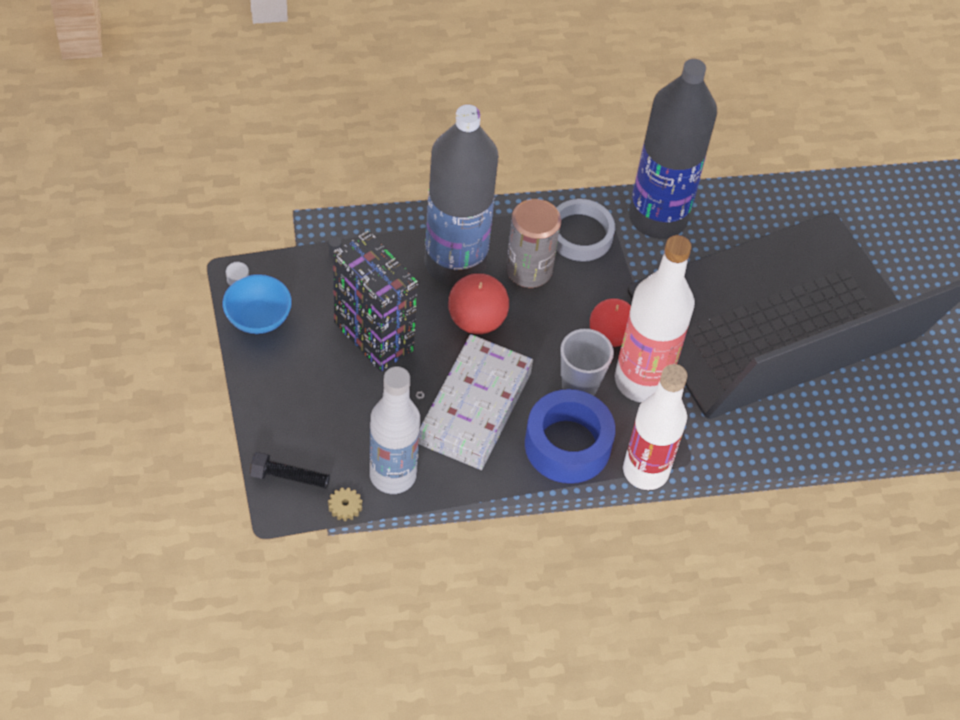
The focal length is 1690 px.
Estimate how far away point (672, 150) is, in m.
2.27
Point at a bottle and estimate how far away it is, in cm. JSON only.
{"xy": [656, 324], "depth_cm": 212.5}
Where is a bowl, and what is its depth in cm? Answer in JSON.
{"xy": [257, 303], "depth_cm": 232.2}
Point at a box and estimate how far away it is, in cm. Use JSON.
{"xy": [374, 300], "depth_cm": 215.8}
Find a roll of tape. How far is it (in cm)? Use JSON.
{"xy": [595, 213], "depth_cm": 243.6}
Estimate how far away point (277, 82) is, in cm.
349.5
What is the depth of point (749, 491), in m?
2.24
